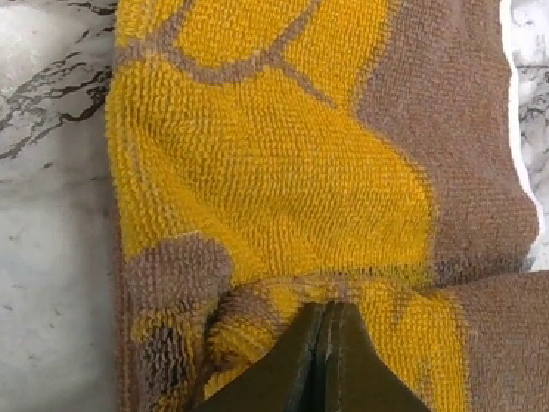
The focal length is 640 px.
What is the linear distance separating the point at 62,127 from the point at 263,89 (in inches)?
1.68

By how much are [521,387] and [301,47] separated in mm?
102

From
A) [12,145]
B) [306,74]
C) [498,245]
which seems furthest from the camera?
[498,245]

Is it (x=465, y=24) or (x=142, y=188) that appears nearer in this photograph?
(x=142, y=188)

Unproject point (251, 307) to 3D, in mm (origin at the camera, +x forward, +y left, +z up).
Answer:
(134, 4, -21)

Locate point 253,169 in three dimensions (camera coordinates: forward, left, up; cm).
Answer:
(14.1, 0.4, 0.8)

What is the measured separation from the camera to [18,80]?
0.128 metres

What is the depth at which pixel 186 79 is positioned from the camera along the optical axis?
0.133 m

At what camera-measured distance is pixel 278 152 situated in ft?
0.477

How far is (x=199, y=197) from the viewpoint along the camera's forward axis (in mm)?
136

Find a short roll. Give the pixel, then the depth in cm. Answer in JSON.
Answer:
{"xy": [521, 347], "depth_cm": 15.9}

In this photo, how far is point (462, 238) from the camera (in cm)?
17.9

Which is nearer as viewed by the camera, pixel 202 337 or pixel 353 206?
pixel 202 337

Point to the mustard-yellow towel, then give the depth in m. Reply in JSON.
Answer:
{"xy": [270, 126], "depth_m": 0.145}

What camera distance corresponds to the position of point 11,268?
126 mm

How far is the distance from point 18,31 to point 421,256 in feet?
0.354

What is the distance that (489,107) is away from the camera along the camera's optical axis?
7.81 inches

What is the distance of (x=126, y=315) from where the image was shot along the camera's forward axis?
0.428 feet

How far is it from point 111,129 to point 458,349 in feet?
0.302
